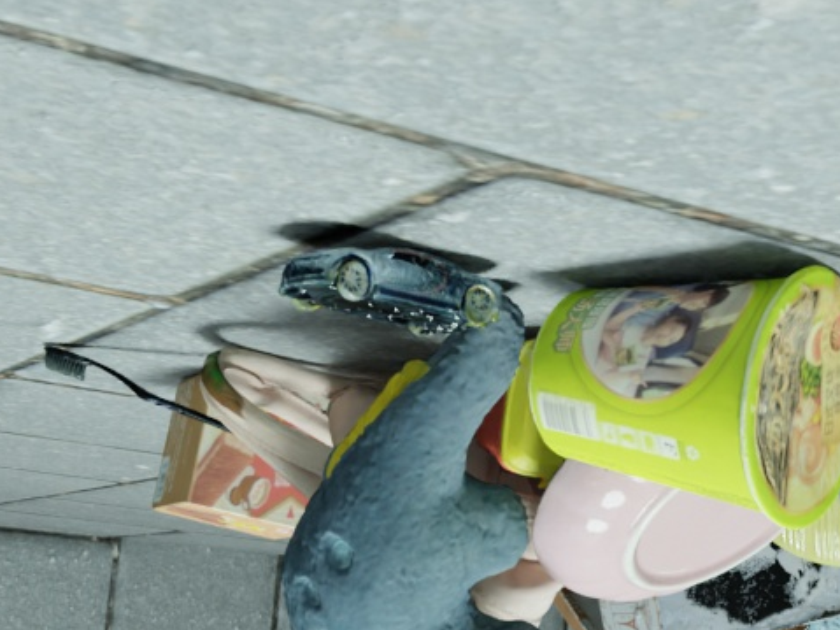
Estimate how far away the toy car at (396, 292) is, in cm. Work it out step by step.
Edges: (290, 259), (502, 314)
Physical size ≈ 9.6 cm
Apparent size = √((502 - 290)² + (314 - 259)²) = 219 px
Focal length ≈ 1610 px
Distance from the camera = focal length · physical size / apparent size = 1610 · 9.6 / 219 = 70.6 cm
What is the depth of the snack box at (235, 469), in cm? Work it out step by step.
Edges: (214, 362), (174, 516)
Physical size ≈ 10.7 cm
Apparent size = √((214 - 174)² + (516 - 362)²) = 159 px
Distance from the camera = focal length · physical size / apparent size = 1610 · 10.7 / 159 = 108.3 cm
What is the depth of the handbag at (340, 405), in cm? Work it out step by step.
Edges: (216, 356), (562, 588)
Physical size ≈ 24.6 cm
Apparent size = √((562 - 216)² + (588 - 356)²) = 417 px
Distance from the camera = focal length · physical size / apparent size = 1610 · 24.6 / 417 = 95.0 cm
